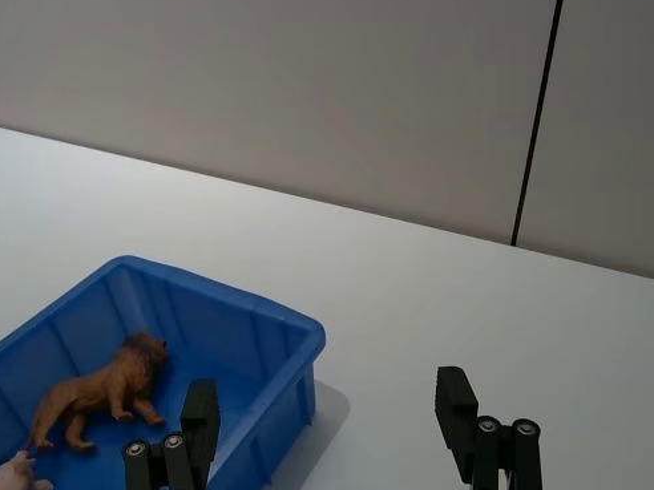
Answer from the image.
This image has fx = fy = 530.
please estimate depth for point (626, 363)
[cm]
Around 36.5 centimeters.
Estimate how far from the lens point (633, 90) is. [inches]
Around 14.8 inches.
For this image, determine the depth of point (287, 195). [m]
Around 0.579 meters.
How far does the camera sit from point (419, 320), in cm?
Around 41.3 centimeters.
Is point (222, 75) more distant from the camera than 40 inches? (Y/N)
N.
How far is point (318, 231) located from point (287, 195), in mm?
Around 79 millimeters.
